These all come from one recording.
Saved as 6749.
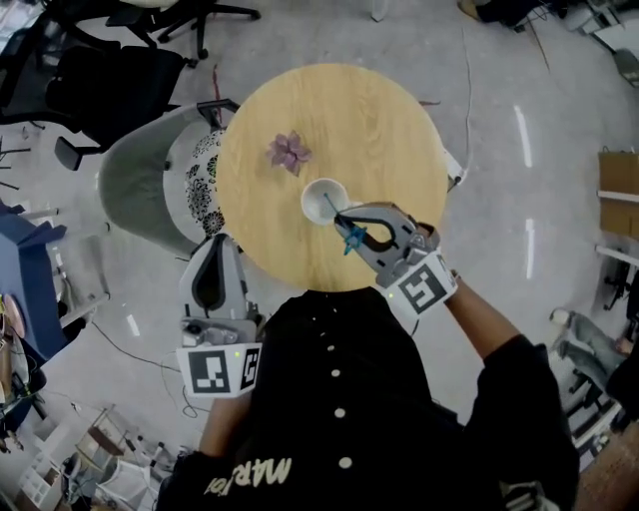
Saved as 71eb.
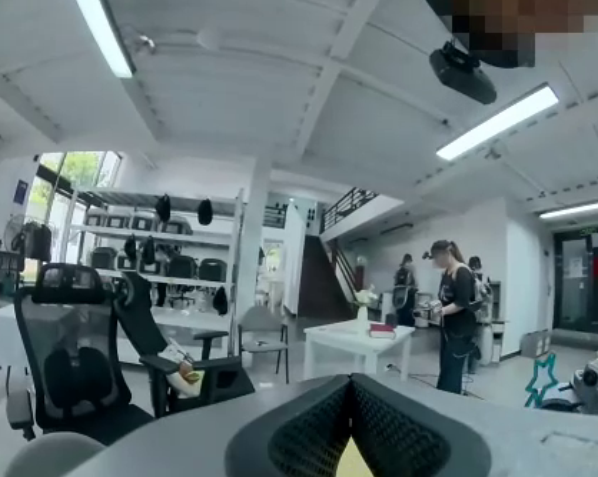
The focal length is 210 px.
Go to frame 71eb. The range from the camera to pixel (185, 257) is 2.4 meters.
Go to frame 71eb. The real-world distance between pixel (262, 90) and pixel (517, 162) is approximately 3.2 meters.
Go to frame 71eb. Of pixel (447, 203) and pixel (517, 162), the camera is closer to pixel (517, 162).
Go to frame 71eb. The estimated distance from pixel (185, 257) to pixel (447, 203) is 4.2 meters.
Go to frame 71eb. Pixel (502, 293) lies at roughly 2.3 meters from the camera.
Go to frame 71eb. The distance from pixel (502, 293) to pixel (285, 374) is 3.4 meters.
